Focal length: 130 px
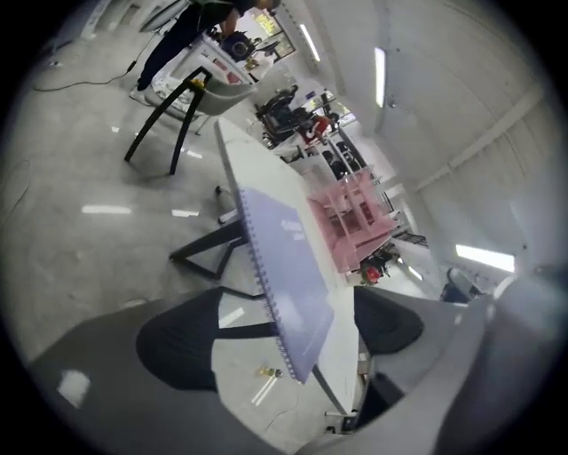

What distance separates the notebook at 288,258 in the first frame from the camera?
Measured from the camera, the notebook at 288,258 in the first frame is 20 cm away.
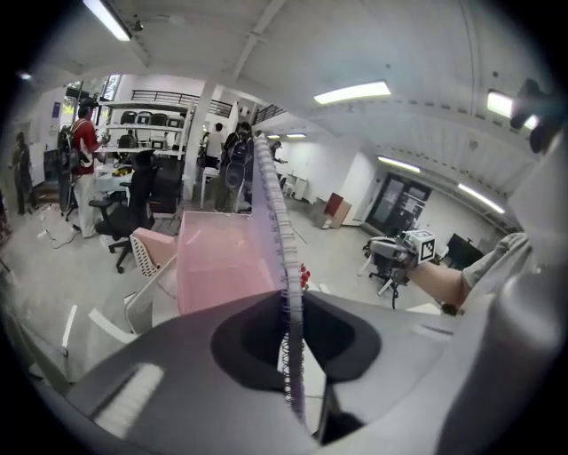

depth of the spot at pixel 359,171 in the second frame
From the lens, the spot at pixel 359,171 in the second frame is about 362 cm away.
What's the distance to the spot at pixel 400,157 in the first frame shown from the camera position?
The camera is separated from the spot at pixel 400,157 in the first frame shown by 260 cm.
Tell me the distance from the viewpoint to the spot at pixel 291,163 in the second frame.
From where the picture was taken, the spot at pixel 291,163 in the second frame is about 537 cm away.
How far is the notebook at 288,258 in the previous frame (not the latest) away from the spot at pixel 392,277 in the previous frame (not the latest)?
From the notebook at 288,258 in the previous frame (not the latest) to the spot at pixel 392,277 in the previous frame (not the latest) it is 677 cm.
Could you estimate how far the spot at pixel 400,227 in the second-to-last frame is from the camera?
Along the camera's viewing axis, the spot at pixel 400,227 in the second-to-last frame is 740 cm out.
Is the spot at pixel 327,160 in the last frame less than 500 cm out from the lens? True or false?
true
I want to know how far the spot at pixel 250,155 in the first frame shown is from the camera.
The spot at pixel 250,155 in the first frame shown is at a depth of 25 cm.
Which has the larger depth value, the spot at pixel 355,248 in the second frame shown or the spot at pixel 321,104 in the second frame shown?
In terms of distance to the camera, between the spot at pixel 355,248 in the second frame shown and the spot at pixel 321,104 in the second frame shown the larger belongs to the spot at pixel 355,248 in the second frame shown.
